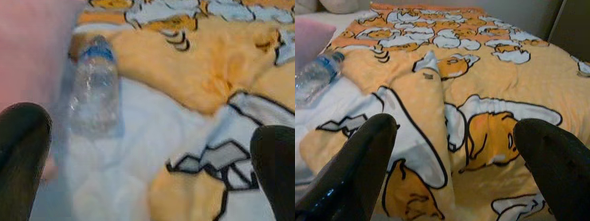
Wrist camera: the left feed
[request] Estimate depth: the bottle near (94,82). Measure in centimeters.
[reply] 44.5 cm.
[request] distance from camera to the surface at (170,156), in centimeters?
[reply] 36.9 cm.
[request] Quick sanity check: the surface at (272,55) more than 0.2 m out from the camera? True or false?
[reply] True.
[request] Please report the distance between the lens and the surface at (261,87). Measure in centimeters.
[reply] 41.5 cm.
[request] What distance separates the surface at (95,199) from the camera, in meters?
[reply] 0.338 m.
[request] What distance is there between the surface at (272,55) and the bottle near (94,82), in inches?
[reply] 9.6 in.
